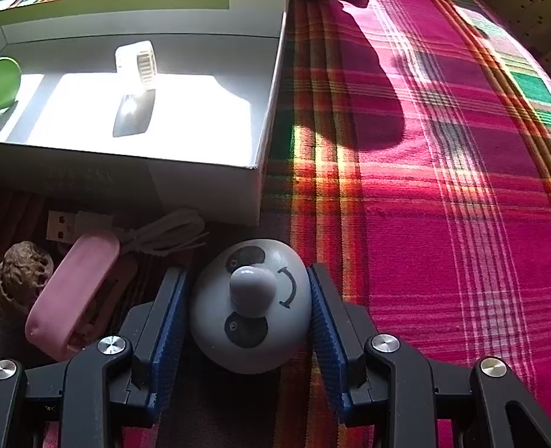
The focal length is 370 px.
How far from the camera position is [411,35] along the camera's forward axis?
241mm

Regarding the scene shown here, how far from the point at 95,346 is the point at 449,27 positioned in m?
0.329

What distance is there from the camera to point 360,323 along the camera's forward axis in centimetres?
9.3

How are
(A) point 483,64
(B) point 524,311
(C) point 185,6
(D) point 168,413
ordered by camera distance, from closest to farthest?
(D) point 168,413 → (B) point 524,311 → (C) point 185,6 → (A) point 483,64

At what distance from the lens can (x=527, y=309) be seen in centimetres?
12.8

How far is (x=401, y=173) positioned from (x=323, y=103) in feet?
0.188

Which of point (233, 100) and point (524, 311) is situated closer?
point (524, 311)

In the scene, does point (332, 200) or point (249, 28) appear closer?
point (332, 200)

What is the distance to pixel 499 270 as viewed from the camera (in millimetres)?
138

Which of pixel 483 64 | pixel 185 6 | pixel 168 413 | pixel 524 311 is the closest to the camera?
pixel 168 413

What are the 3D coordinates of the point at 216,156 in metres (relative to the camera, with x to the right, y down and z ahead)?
(-0.026, -0.030, 0.163)

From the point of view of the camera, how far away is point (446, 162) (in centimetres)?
17.0

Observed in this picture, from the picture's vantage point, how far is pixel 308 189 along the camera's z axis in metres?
0.158

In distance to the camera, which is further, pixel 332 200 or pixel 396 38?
pixel 396 38

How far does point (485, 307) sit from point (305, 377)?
0.077m

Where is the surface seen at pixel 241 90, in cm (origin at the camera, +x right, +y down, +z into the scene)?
(-1.8, -7.1, 18.9)

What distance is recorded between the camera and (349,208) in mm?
153

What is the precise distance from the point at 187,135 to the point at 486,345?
0.161 meters

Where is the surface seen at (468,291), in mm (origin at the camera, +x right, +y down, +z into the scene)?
(78, 29, 134)

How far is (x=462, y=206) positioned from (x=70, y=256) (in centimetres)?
16.2

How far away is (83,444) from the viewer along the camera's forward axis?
5.1 centimetres

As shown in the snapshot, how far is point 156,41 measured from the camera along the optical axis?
0.216 meters

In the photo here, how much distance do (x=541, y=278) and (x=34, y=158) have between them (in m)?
0.221
